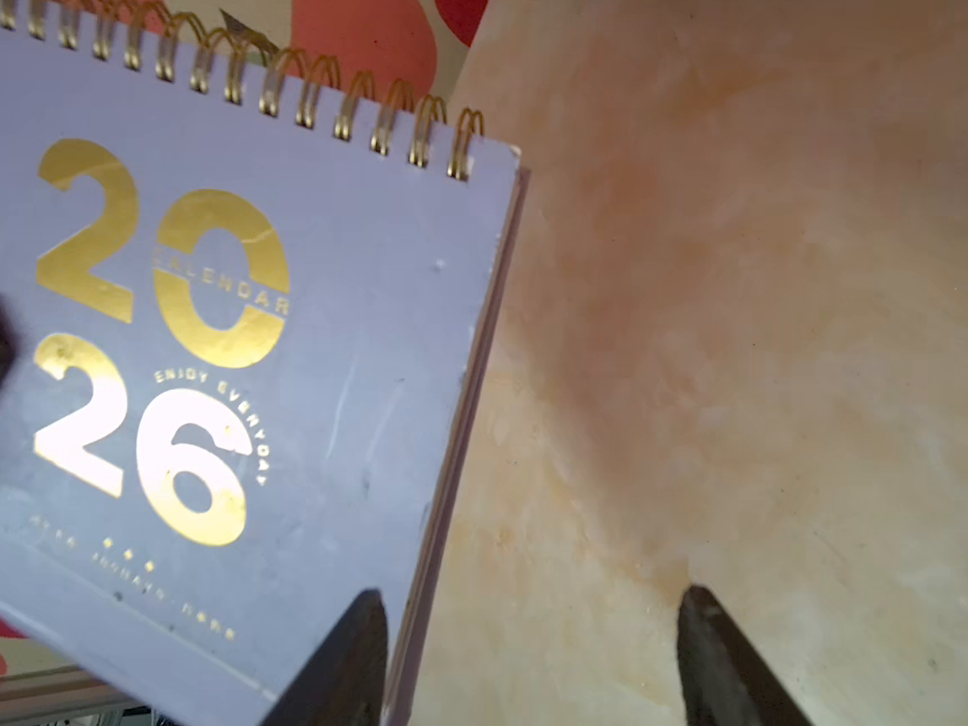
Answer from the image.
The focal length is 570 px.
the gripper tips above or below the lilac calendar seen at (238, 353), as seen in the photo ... Below.
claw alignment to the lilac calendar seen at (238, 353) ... Left: 2.9 in, then up: 0.5 in.
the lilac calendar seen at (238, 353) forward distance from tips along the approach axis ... 2.4 in.
